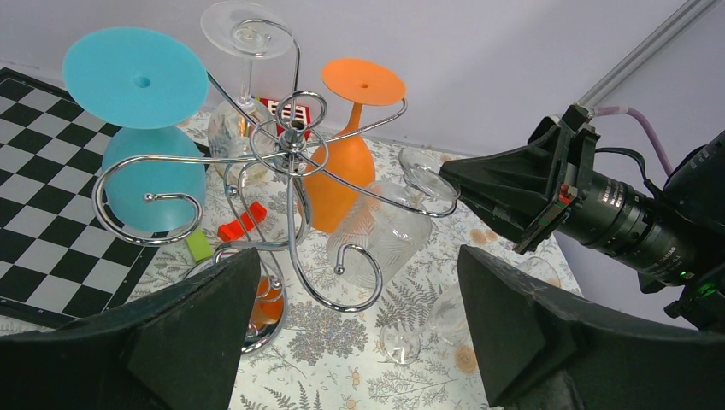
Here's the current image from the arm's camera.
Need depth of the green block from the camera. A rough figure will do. 0.51 metres.
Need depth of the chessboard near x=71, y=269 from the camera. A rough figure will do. 0.42 metres.
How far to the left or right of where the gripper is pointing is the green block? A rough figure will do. Left by 0.23 metres.
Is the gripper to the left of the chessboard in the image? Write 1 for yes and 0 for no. 0
